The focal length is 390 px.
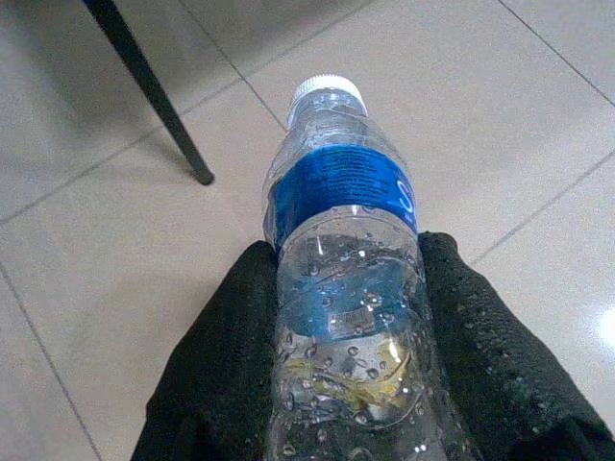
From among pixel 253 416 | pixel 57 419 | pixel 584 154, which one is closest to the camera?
pixel 253 416

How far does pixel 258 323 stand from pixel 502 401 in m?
0.04

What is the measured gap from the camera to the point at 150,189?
72.9cm

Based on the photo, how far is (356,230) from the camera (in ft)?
0.27

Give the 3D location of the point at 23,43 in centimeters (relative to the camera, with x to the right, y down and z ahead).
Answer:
(-61.9, -40.0, 84.0)

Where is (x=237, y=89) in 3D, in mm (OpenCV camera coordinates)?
(-147, -281, 787)

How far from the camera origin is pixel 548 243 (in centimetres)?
69.1

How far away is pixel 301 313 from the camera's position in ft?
0.26

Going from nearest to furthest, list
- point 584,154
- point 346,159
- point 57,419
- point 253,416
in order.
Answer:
1. point 253,416
2. point 346,159
3. point 57,419
4. point 584,154

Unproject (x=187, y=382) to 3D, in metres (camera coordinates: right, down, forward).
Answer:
(-0.019, 0.024, 0.061)

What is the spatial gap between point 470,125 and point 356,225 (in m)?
0.77

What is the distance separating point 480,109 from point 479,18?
0.22 m

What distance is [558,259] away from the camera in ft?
2.23

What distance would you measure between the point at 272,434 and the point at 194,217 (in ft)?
2.23

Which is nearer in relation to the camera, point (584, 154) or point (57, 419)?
point (57, 419)

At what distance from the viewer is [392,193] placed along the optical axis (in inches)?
3.64

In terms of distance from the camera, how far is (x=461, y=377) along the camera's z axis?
0.214 ft

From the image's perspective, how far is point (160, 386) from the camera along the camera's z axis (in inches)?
2.45

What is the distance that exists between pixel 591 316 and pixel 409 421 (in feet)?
2.45

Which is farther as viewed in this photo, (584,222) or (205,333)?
(584,222)

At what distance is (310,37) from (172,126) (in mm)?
398

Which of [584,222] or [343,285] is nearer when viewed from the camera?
[343,285]

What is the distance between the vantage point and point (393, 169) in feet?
0.33
